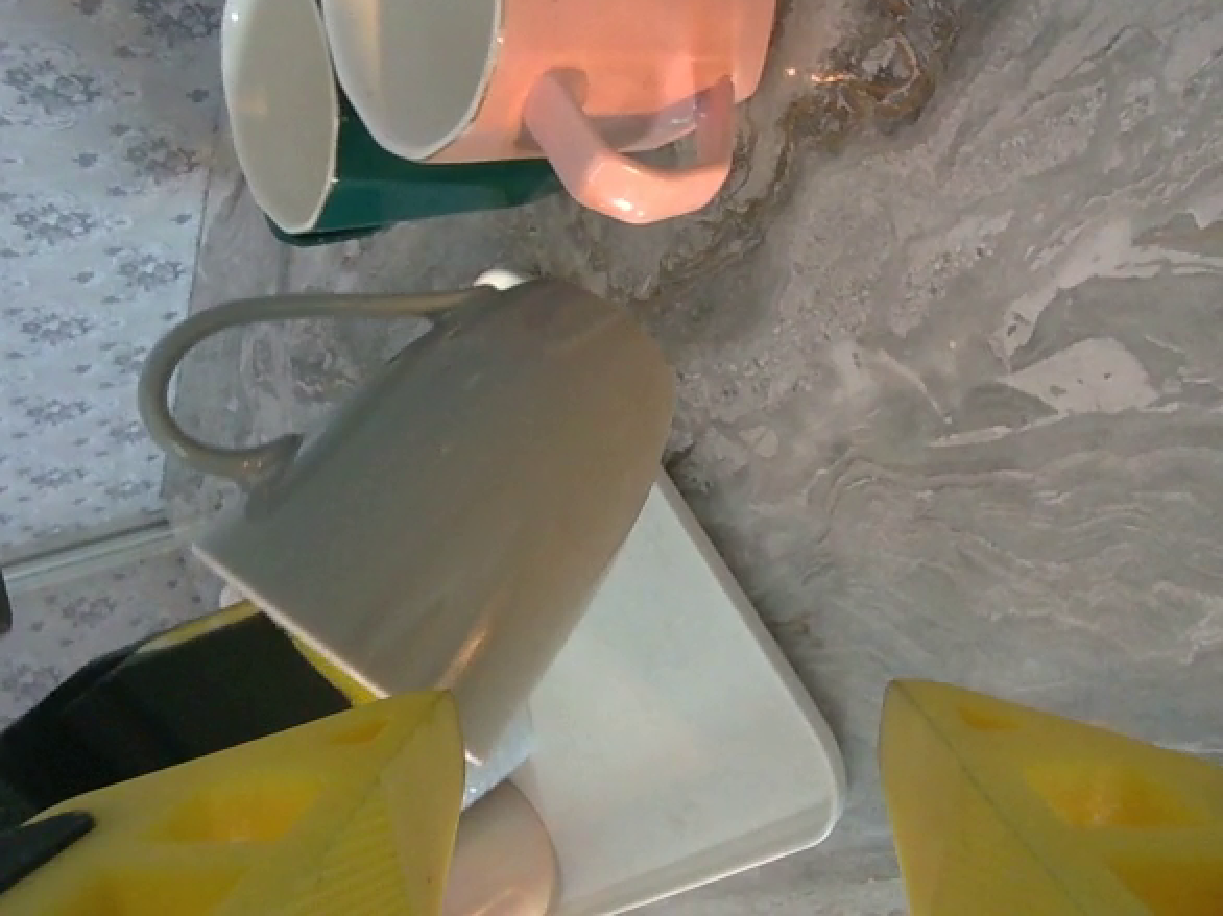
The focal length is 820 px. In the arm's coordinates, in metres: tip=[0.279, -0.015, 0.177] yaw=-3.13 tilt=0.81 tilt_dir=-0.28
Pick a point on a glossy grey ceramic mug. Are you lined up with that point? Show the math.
Glossy grey ceramic mug: at (435, 539)
Going straight down, the gripper lands at: (1126, 443)
Error right in the image ≈ -0.086 m
Error up in the image ≈ -0.006 m
Image right, in the arm's axes = (cos(yaw), sin(yaw)) = (cos(-3.13), sin(-3.13)) = (-1.000, -0.012)
Image up, in the arm's axes = (-sin(yaw), cos(yaw)) = (0.012, -1.000)
Move = error right * image right + error up * image up = -0.086 * (-1.000, -0.012) + (-0.006) * (0.012, -1.000) = (0.086, 0.007) m
Goal = tip + move = (0.279, -0.015) + (0.086, 0.007) = (0.365, -0.008) m
Length of the move = sqrt(0.086^2 + 0.007^2) = 0.086 m
Lined up (within 0.02 m)? 0.086 >= 0.02, so no
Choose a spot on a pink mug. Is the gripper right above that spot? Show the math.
Pink mug: at (579, 40)
Going straight down, the gripper lands at: (1126, 443)
Error right in the image ≈ -0.095 m
Error up in the image ≈ 0.097 m
Image right, in the arm's axes = (cos(yaw), sin(yaw)) = (cos(-3.13), sin(-3.13)) = (-1.000, -0.012)
Image up, in the arm's axes = (-sin(yaw), cos(yaw)) = (0.012, -1.000)
Move = error right * image right + error up * image up = -0.095 * (-1.000, -0.012) + 0.097 * (0.012, -1.000) = (0.096, -0.096) m
Goal = tip + move = (0.279, -0.015) + (0.096, -0.096) = (0.375, -0.111) m
Length of the move = sqrt(0.096^2 + (-0.096)^2) = 0.136 m
Lined up (within 0.02 m)? 0.136 >= 0.02, so no
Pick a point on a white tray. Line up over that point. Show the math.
White tray: at (685, 768)
Going straight down, the gripper lands at: (1126, 443)
Error right in the image ≈ -0.158 m
Error up in the image ≈ -0.176 m
Image right, in the arm's axes = (cos(yaw), sin(yaw)) = (cos(-3.13), sin(-3.13)) = (-1.000, -0.012)
Image up, in the arm's axes = (-sin(yaw), cos(yaw)) = (0.012, -1.000)
Move = error right * image right + error up * image up = -0.158 * (-1.000, -0.012) + (-0.176) * (0.012, -1.000) = (0.156, 0.178) m
Goal = tip + move = (0.279, -0.015) + (0.156, 0.178) = (0.435, 0.163) m
Length of the move = sqrt(0.156^2 + 0.178^2) = 0.237 m
Lined up before moving (within 0.02 m)? 0.237 >= 0.02, so no
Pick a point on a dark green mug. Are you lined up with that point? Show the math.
Dark green mug: at (322, 180)
Going straight down, the gripper lands at: (1126, 443)
Error right in the image ≈ -0.192 m
Error up in the image ≈ 0.071 m
Image right, in the arm's axes = (cos(yaw), sin(yaw)) = (cos(-3.13), sin(-3.13)) = (-1.000, -0.012)
Image up, in the arm's axes = (-sin(yaw), cos(yaw)) = (0.012, -1.000)
Move = error right * image right + error up * image up = -0.192 * (-1.000, -0.012) + 0.071 * (0.012, -1.000) = (0.193, -0.069) m
Goal = tip + move = (0.279, -0.015) + (0.193, -0.069) = (0.472, -0.084) m
Length of the move = sqrt(0.193^2 + (-0.069)^2) = 0.205 m
Lined up (within 0.02 m)? 0.205 >= 0.02, so no
